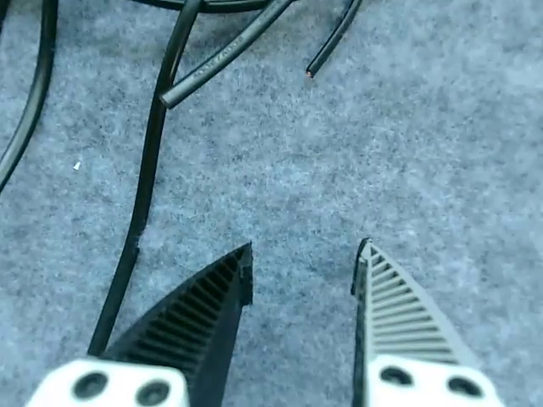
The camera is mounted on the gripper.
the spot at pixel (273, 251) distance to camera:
13.0 cm
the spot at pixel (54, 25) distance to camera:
14.5 cm
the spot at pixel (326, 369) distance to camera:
12.6 cm
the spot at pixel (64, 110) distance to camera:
14.4 cm
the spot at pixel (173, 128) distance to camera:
13.7 cm
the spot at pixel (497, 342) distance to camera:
11.9 cm
